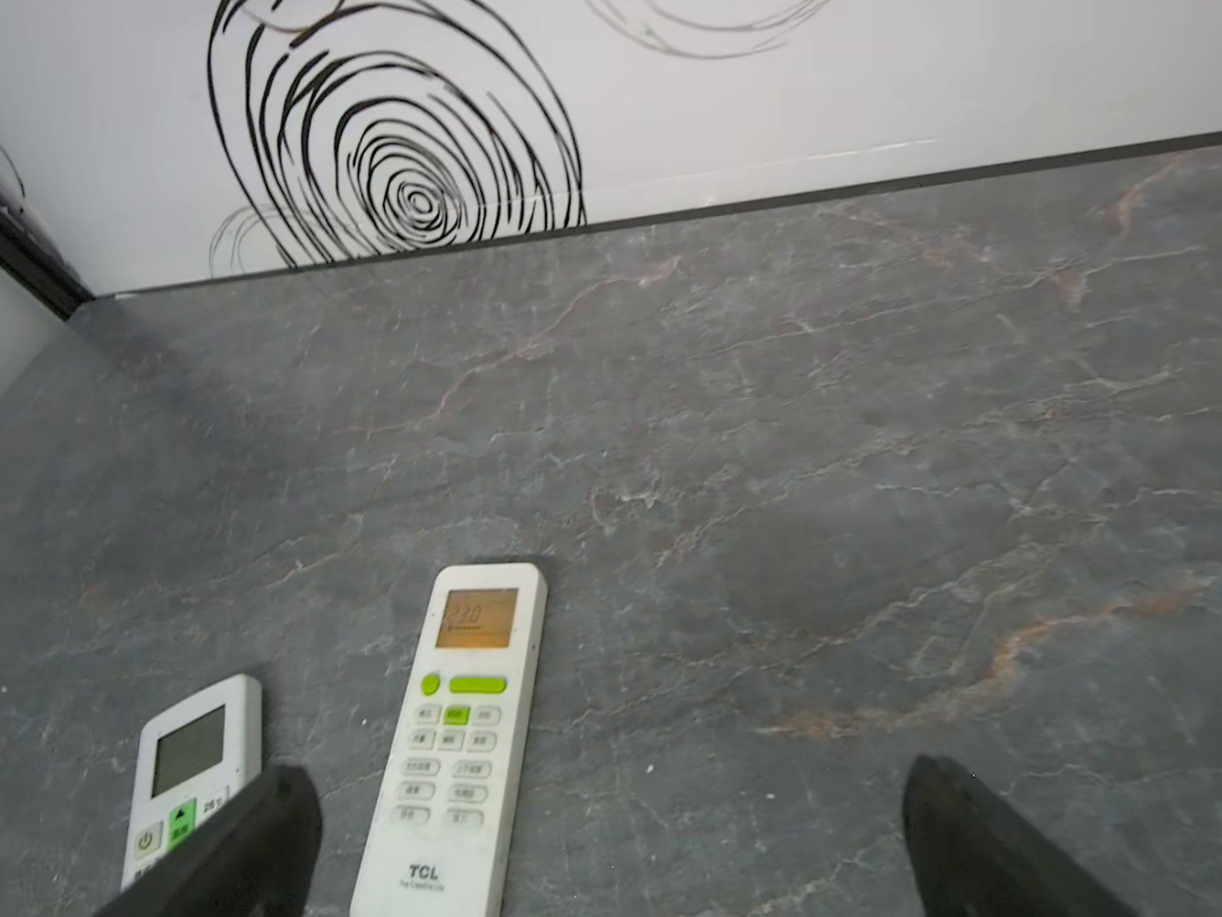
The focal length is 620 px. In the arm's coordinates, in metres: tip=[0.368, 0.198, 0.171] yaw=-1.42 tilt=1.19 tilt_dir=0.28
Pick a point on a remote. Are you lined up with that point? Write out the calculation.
Remote: pixel (430, 881)
Where the gripper would land if it went straight down: (736, 904)
Gap right in the picture: about -0.107 m
Gap up in the picture: about 0.008 m
Picture right, in the arm's axes = (cos(yaw), sin(yaw)) = (cos(-1.42), sin(-1.42)) = (0.150, -0.989)
Picture up, in the arm's axes = (-sin(yaw), cos(yaw)) = (0.989, 0.150)
Move = gap right * picture right + gap up * picture up = -0.107 * (0.150, -0.989) + 0.008 * (0.989, 0.150) = (-0.008, 0.107) m
Goal = tip + move = (0.368, 0.198) + (-0.008, 0.107) = (0.360, 0.305) m
Distance to move = sqrt((-0.008)^2 + 0.107^2) = 0.107 m
Lined up (within 0.02 m)? 0.107 >= 0.02, so no
